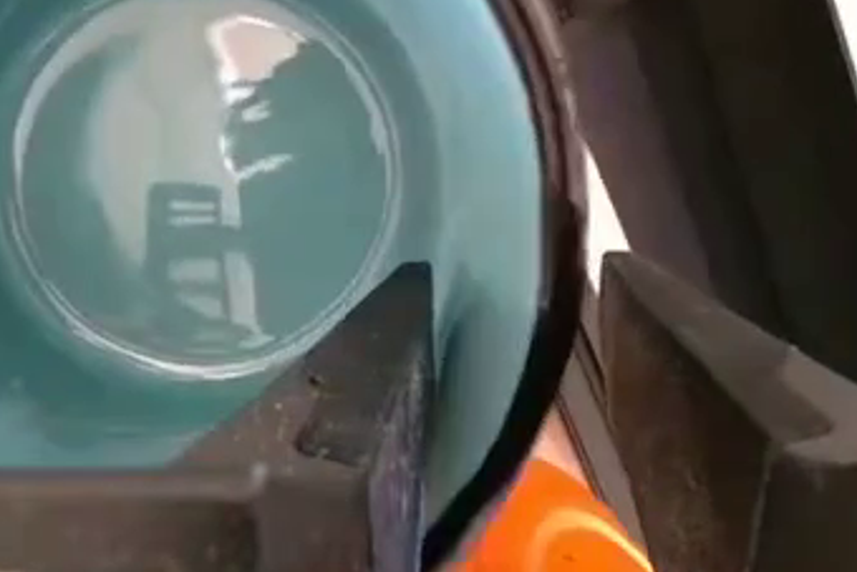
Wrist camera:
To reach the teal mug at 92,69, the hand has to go left.
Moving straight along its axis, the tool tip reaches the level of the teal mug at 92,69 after 1.7in.
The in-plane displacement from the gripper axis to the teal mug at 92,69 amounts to 2.7in to the left and 0.9in up.
